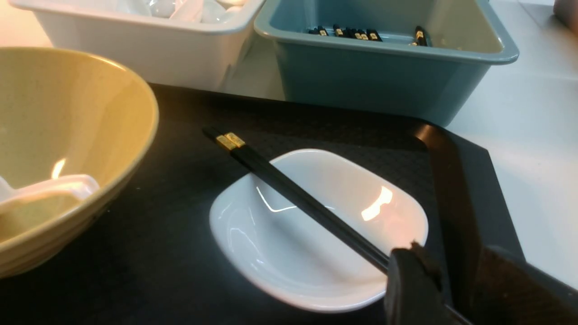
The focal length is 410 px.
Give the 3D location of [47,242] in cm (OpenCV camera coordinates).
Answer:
(-11.2, 3.5, 19.1)

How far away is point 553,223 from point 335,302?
201 millimetres

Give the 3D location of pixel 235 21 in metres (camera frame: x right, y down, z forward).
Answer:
(-0.047, -0.128, 0.362)

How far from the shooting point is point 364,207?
0.272 m

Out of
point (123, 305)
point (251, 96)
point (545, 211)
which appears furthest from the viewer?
point (251, 96)

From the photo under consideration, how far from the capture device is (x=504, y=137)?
0.390 meters

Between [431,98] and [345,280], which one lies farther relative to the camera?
[431,98]

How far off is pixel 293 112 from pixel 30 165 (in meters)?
0.217

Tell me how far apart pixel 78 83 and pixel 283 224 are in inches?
7.20

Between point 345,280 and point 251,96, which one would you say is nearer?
point 345,280

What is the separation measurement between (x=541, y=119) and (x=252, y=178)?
317mm

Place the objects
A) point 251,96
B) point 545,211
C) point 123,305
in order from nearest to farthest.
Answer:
point 123,305 < point 545,211 < point 251,96

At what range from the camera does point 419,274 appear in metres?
0.101

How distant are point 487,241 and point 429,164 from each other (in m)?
0.107

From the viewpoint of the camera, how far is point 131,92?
0.279m

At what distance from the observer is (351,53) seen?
340 mm

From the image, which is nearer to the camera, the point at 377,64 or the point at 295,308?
the point at 295,308

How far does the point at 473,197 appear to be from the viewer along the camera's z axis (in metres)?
0.276

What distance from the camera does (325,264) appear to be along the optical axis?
10.02 inches

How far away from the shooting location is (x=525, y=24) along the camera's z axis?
0.615 m

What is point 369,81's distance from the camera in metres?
0.363

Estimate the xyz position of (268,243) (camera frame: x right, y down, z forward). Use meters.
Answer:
(-0.013, 0.049, 0.261)

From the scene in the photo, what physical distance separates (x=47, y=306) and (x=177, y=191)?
110mm
